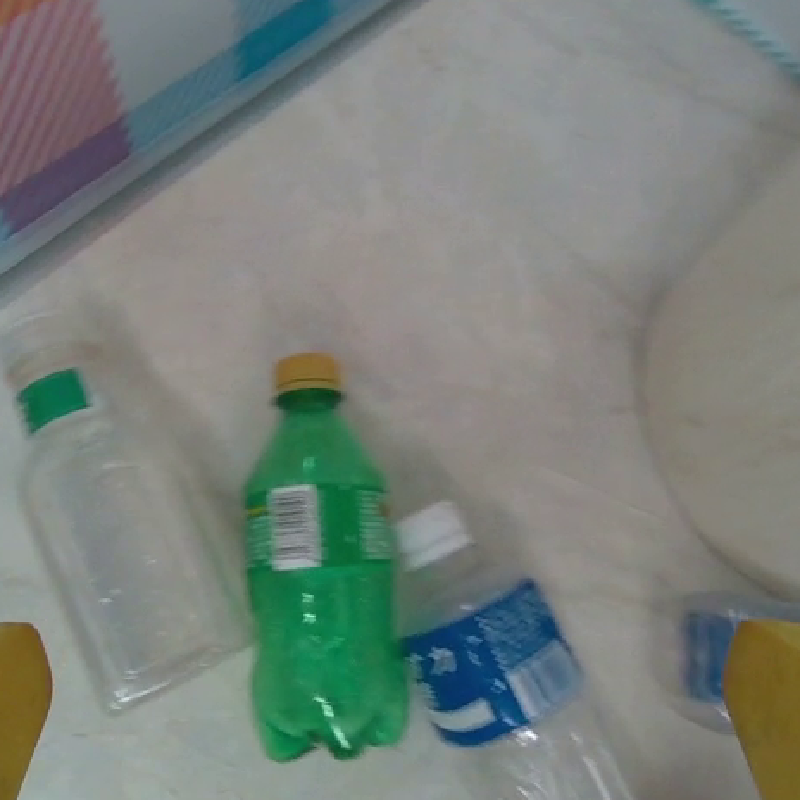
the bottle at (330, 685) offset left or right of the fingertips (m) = left 0.02
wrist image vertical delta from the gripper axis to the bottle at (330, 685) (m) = down 0.13
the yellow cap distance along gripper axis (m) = 0.20
